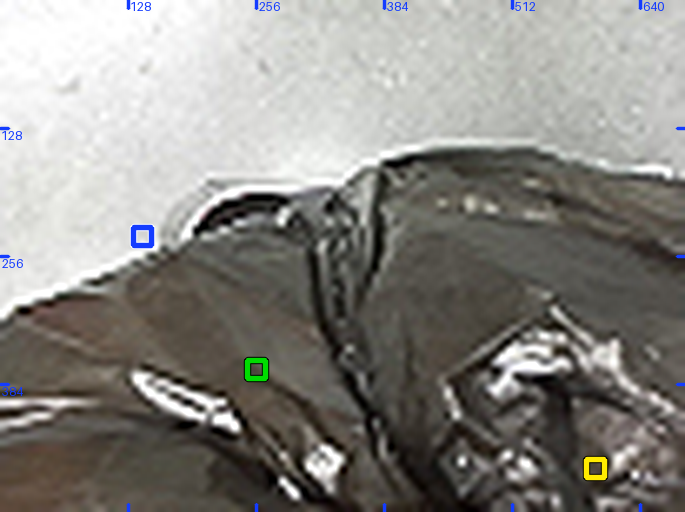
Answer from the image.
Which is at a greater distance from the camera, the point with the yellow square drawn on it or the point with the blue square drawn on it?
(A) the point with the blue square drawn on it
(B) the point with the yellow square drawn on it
(A)
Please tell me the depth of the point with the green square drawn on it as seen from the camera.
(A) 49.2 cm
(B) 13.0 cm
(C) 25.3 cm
(B)
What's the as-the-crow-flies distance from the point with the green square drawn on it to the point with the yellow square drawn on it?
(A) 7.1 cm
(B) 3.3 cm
(A)
